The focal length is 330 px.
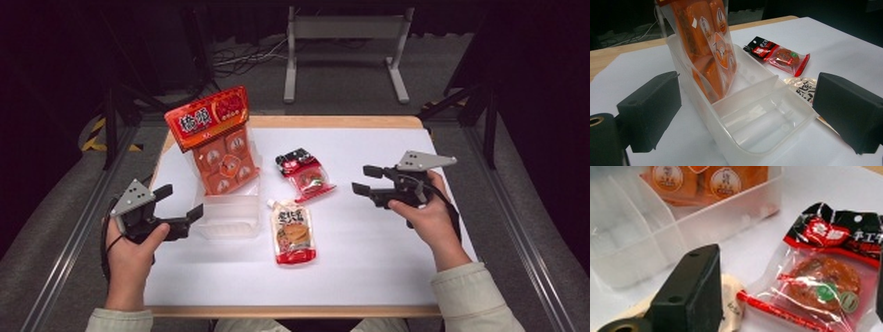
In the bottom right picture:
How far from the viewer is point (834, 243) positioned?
308mm

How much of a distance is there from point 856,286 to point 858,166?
10.02 inches

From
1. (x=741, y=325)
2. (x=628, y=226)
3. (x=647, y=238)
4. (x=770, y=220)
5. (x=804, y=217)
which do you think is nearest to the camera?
(x=741, y=325)

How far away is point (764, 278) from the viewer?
294 mm

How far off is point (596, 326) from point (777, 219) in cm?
21.7

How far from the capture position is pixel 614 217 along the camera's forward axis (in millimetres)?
422

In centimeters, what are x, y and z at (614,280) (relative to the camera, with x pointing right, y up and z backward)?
(-11.4, -3.0, -32.2)

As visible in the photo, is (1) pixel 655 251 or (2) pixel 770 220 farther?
(2) pixel 770 220

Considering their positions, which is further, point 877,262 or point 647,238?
point 647,238

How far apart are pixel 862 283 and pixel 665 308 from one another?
231 millimetres

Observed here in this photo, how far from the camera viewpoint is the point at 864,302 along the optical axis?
25.6 cm

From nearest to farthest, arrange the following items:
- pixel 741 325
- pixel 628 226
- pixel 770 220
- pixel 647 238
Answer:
pixel 741 325 → pixel 647 238 → pixel 770 220 → pixel 628 226

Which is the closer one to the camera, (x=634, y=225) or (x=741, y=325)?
(x=741, y=325)

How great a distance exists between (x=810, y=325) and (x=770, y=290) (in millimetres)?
48

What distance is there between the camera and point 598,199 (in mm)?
402

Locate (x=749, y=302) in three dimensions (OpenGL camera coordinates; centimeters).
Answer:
(1.1, -4.6, -27.7)

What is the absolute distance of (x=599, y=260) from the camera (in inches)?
11.72

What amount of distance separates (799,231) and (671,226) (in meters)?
0.126

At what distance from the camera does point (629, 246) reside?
30.1cm

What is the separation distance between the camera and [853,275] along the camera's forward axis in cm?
26.9

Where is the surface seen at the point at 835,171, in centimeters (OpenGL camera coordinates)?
(14.3, 11.2, -45.3)

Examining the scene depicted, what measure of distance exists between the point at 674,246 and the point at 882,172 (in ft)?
1.062

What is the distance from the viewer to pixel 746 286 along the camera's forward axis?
29.6cm
